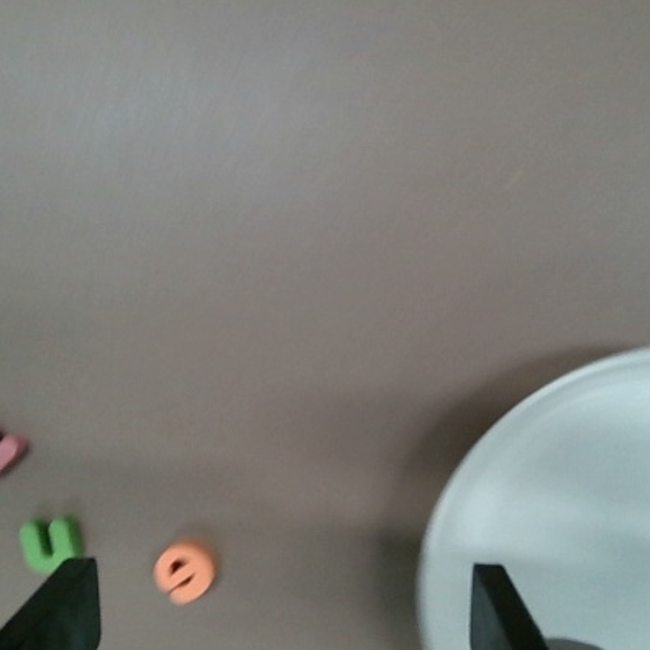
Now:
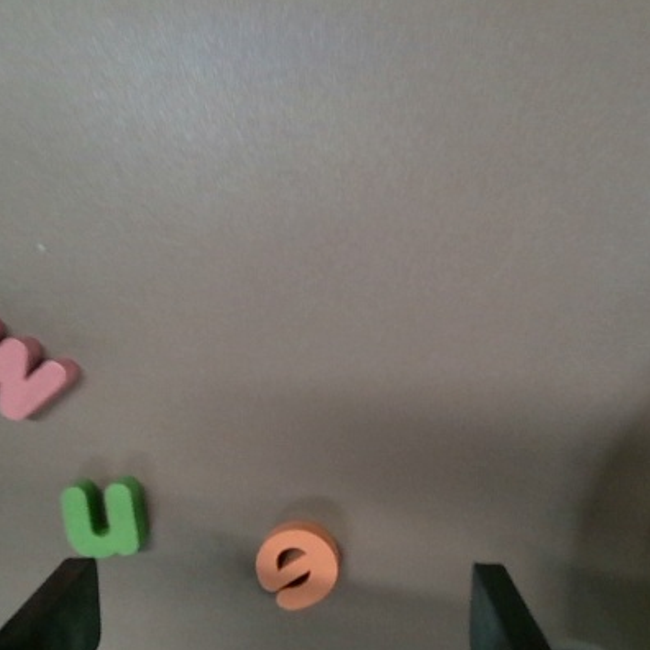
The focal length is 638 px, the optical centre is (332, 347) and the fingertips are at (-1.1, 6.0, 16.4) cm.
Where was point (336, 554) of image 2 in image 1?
[211, 562]
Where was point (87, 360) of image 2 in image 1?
[33, 435]
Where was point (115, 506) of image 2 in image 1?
[57, 536]
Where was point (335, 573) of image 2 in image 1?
[211, 576]
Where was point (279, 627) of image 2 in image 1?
[176, 615]
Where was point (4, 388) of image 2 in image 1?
out of view
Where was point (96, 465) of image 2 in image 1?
[43, 508]
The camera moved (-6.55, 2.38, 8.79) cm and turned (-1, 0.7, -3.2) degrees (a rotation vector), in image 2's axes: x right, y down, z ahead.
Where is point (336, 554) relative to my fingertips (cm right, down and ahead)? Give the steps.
Same point in image 1: (211, 562)
Lens distortion: small
Without the rotation = (211, 562) rotated by (1, -0.7, 3.2) degrees = (192, 543)
Parallax in x = 192 - 336 = -144 px
Pixels from centre = 192 - 332 = -140 px
Depth = (focal length × move right - pixels from centre × move ahead) / parallax = (638 × (-6.55) - (-140) × 8.79) / (-144) = (-4178.9 - (-1230.6)) / (-144) = -2948.3 / (-144) = 20.5 cm
Right of the camera = (x - centre x) × depth / focal length = (336 - 332) × 20.5 / 638 = 0.1 cm
Down from the camera = (y - centre y) × depth / focal length = (554 - 347) × 20.5 / 638 = 6.7 cm
From the fingertips = (right, down, depth) - fingertips = (0.1, 6.7, 20.5) - (-1.1, 6.0, 16.4) = (1.2, 0.7, 4.1) cm
Would the fingertips close on that exact spot? no
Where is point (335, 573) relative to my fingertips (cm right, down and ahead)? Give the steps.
Same point in image 1: (211, 576)
Lens distortion: small
Without the rotation = (211, 576) rotated by (1, -0.7, 3.2) degrees = (191, 557)
Parallax in x = 191 - 335 = -144 px
Pixels from centre = 191 - 332 = -141 px
Depth = (focal length × move right - pixels from centre × move ahead) / parallax = (638 × (-6.55) - (-141) × 8.79) / (-144) = (-4178.9 - (-1239.39)) / (-144) = -2939.51 / (-144) = 20.4 cm
Right of the camera = (x - centre x) × depth / focal length = (335 - 332) × 20.4 / 638 = 0.1 cm
Down from the camera = (y - centre y) × depth / focal length = (573 - 347) × 20.4 / 638 = 7.2 cm
From the fingertips = (right, down, depth) - fingertips = (0.1, 7.2, 20.4) - (-1.1, 6.0, 16.4) = (1.2, 1.2, 4.0) cm
Would the fingertips close on that exact spot? no
